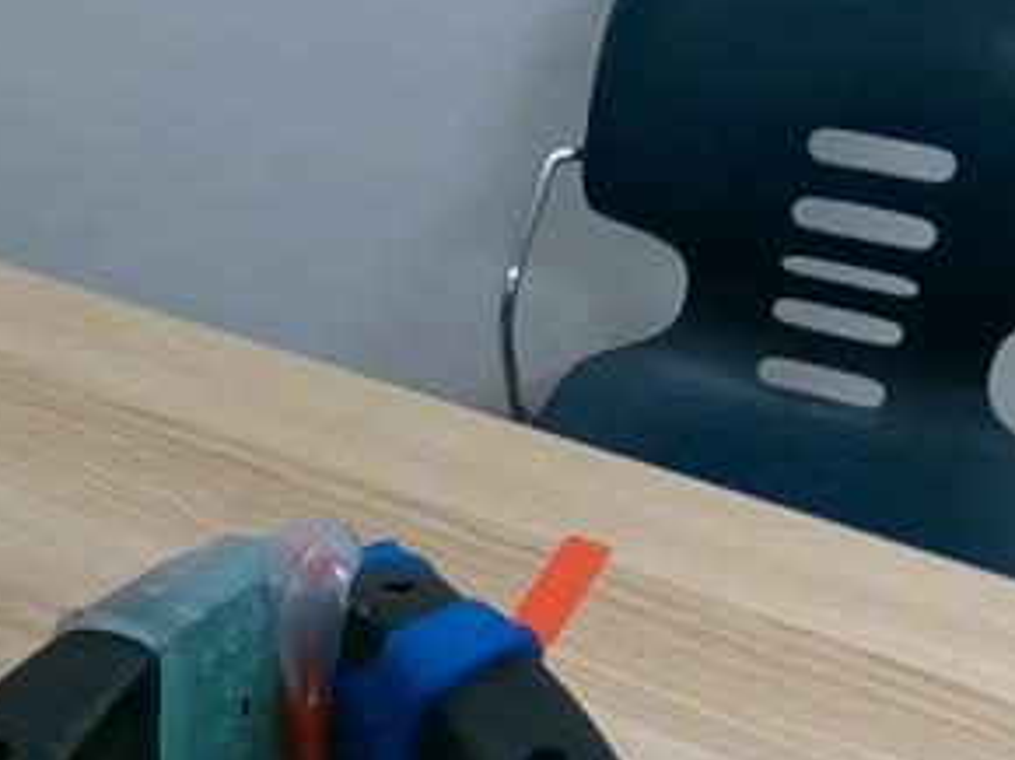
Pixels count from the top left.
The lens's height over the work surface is 36.4 cm.
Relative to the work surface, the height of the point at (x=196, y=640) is 29.0 cm.
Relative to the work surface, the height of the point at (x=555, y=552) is 0.0 cm.
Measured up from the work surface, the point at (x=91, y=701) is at 29.5 cm.
